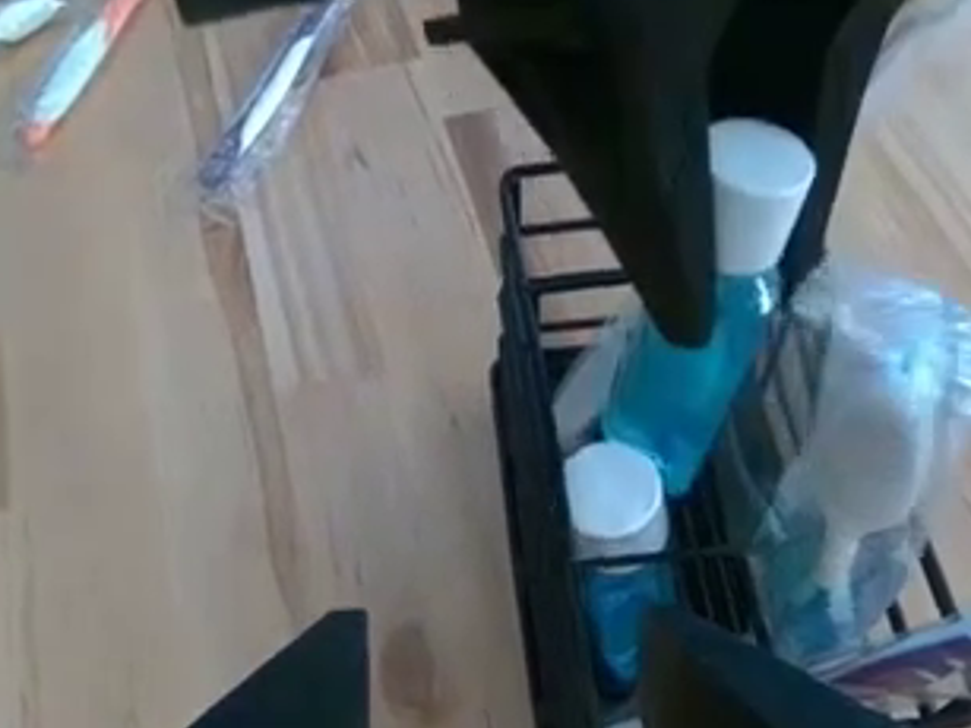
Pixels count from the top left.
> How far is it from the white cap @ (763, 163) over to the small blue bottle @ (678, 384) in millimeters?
around 48 mm
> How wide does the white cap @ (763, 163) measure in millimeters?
around 16 mm
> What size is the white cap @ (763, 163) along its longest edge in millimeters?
around 28 mm
